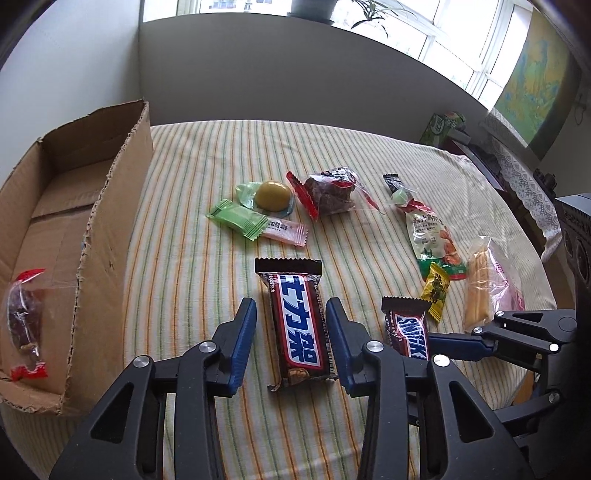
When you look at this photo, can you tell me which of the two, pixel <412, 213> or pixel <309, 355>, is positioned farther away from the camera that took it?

Pixel <412, 213>.

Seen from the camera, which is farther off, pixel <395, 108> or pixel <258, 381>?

Pixel <395, 108>.

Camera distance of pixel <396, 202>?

About 21.1 cm.

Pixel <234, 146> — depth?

About 22.9 cm.

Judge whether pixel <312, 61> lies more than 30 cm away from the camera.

Yes.

